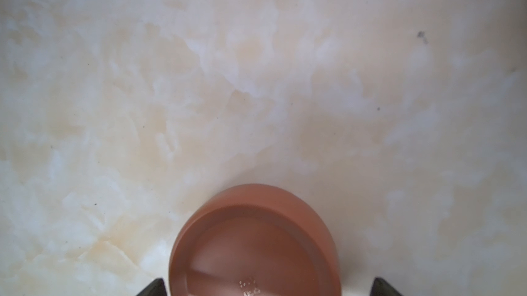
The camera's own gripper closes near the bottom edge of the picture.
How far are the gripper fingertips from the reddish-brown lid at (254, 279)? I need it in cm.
1 cm

